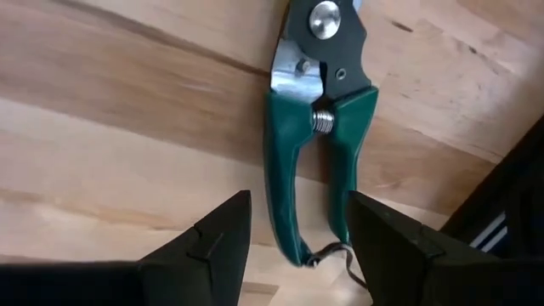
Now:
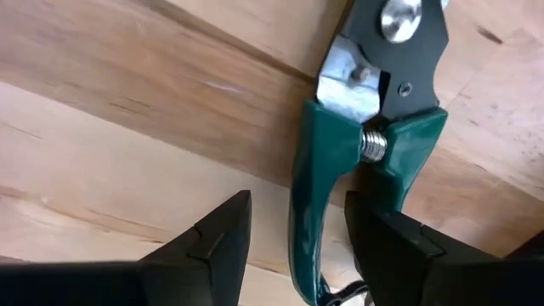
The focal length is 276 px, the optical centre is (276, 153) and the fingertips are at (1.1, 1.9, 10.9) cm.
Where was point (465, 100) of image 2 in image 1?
[394, 78]
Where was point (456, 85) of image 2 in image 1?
[384, 67]
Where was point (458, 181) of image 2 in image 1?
[402, 145]
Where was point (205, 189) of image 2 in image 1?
[195, 177]
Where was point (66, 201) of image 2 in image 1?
[76, 199]
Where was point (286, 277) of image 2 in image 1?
[276, 249]
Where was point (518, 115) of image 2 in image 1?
[438, 86]
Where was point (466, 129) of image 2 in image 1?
[399, 101]
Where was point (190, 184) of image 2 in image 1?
[182, 174]
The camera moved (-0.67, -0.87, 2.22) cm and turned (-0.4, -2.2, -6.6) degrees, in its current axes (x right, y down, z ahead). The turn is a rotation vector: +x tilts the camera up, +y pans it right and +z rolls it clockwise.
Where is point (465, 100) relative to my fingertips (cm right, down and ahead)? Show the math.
Match in image 1: (394, 78)
Lens distortion: small
Corrected for the turn = (394, 78) rotated by (0.4, 2.2, 6.6) degrees = (415, 90)
Shift in x = 415 - 465 = -50 px
Pixels from centre = 415 - 276 = 139 px
Depth = (focal length * move right - pixels from centre * move ahead) / shift = (276 * (-0.67) - 139 * 2.22) / (-50) = (-184.92 - 308.58) / (-50) = -493.5 / (-50) = 9.9 cm
Right of the camera = (x - centre x) * depth / focal length = (465 - 276) * 9.9 / 276 = 6.8 cm
Down from the camera = (y - centre y) * depth / focal length = (100 - 153) * 9.9 / 276 = -1.9 cm
From the fingertips = (right, down, depth) - fingertips = (6.8, -1.9, 9.9) - (1.1, 1.9, 10.9) = (5.7, -3.8, -1.0) cm
Is that point where the fingertips would close? no
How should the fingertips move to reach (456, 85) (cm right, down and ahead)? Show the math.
Match in image 1: (384, 67)
Lens distortion: small
Corrected for the turn = (384, 67) rotated by (0.4, 2.2, 6.6) degrees = (406, 77)
Shift in x = 406 - 456 = -50 px
Pixels from centre = 406 - 276 = 130 px
Depth = (focal length * move right - pixels from centre * move ahead) / shift = (276 * (-0.67) - 130 * 2.22) / (-50) = (-184.92 - 288.6) / (-50) = -473.52 / (-50) = 9.5 cm
Right of the camera = (x - centre x) * depth / focal length = (456 - 276) * 9.5 / 276 = 6.2 cm
Down from the camera = (y - centre y) * depth / focal length = (85 - 153) * 9.5 / 276 = -2.3 cm
From the fingertips = (right, down, depth) - fingertips = (6.2, -2.3, 9.5) - (1.1, 1.9, 10.9) = (5.1, -4.2, -1.4) cm
Is that point where the fingertips would close? no
